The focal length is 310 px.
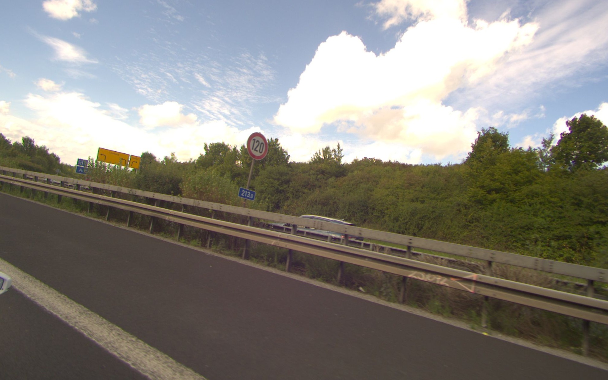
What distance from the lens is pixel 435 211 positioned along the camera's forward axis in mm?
30235

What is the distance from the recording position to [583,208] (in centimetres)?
2349

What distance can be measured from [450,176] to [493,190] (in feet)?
16.4

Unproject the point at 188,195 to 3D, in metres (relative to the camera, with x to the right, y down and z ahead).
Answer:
(-3.54, -0.09, 9.49)

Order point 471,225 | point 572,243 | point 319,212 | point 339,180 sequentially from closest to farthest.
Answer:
point 572,243 → point 471,225 → point 319,212 → point 339,180

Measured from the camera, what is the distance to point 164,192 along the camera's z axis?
10.3m

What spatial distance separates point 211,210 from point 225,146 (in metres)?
60.0

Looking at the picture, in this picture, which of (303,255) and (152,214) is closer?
(303,255)

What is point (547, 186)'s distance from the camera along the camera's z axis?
2648cm

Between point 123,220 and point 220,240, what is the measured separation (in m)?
6.48

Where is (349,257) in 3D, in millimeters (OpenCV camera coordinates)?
(877, 1121, 6189)

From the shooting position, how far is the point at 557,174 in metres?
30.4

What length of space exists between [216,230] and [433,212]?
26.4 metres

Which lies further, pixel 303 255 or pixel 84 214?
pixel 84 214

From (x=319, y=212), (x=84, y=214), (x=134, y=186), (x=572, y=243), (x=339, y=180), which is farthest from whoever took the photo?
(x=339, y=180)

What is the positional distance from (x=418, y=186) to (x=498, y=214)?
355 inches

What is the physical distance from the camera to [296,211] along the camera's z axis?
39.9 m

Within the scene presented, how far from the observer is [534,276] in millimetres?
5891

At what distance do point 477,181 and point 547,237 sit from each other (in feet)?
26.2

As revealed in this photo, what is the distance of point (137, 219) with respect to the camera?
11596 millimetres

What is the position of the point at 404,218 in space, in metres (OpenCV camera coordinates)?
(9.89, 1.92, 31.27)

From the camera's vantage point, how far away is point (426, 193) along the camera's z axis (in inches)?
1302

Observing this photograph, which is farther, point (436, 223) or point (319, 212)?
point (319, 212)
